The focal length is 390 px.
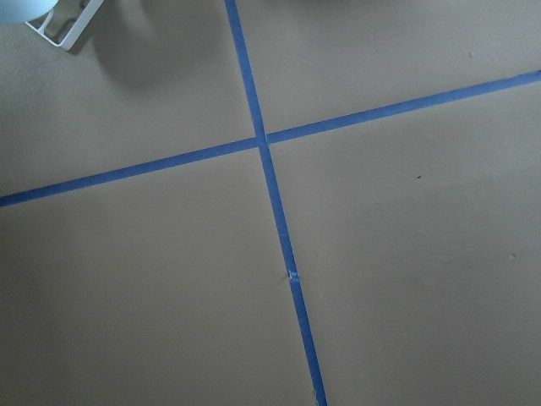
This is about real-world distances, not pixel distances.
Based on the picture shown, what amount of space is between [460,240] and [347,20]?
23.0cm

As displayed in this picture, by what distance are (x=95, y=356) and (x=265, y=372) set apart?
0.171 meters

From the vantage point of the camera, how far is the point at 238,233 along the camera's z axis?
1.247 feet

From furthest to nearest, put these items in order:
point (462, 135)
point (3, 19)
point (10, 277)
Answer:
point (10, 277)
point (462, 135)
point (3, 19)

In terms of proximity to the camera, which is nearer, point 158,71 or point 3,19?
point 3,19

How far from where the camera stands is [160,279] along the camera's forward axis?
1.267ft

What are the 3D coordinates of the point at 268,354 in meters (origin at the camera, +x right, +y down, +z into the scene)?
(-0.002, 0.146, 0.385)

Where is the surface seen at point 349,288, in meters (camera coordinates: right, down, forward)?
(0.075, 0.080, 0.378)

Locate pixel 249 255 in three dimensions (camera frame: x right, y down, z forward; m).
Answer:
(-0.020, 0.049, 0.381)

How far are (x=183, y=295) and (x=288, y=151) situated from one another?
0.173 meters

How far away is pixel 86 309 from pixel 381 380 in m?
0.299

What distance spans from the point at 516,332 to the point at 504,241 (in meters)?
0.088

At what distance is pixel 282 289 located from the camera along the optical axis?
14.99 inches

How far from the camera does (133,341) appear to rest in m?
0.391

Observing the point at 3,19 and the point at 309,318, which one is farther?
the point at 309,318

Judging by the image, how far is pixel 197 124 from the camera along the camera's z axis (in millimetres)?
376

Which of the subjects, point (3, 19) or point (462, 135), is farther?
point (462, 135)

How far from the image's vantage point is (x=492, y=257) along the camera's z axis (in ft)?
1.209

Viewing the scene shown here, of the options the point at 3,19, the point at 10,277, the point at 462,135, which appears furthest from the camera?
the point at 10,277

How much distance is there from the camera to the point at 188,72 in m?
0.374

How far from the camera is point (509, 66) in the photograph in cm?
35.9

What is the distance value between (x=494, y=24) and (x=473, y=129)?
97 mm

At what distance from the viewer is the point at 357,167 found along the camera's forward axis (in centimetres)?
37.1
